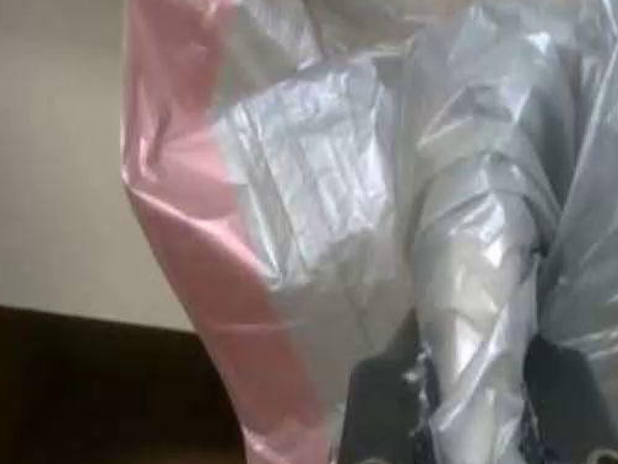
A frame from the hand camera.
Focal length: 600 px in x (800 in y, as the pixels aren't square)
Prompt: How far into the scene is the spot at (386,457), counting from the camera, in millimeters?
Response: Around 103 mm

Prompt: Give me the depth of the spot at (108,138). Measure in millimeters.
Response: Around 306 mm

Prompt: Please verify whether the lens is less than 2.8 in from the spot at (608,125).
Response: No

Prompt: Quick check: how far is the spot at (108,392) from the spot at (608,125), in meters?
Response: Around 0.583 m

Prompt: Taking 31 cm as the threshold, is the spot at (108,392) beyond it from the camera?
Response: Yes

